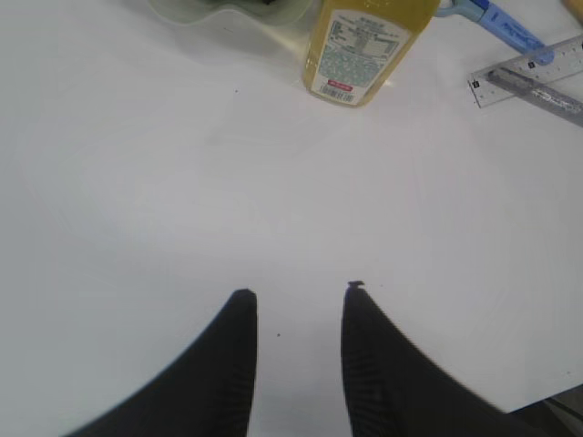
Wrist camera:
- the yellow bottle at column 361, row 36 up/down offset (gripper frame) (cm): up by 7.0
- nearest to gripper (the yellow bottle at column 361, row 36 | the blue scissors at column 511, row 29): yellow bottle
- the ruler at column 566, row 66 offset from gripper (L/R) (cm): right by 22.2
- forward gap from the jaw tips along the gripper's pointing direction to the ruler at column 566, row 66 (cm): 28.8
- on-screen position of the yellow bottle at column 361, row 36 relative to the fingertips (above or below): above
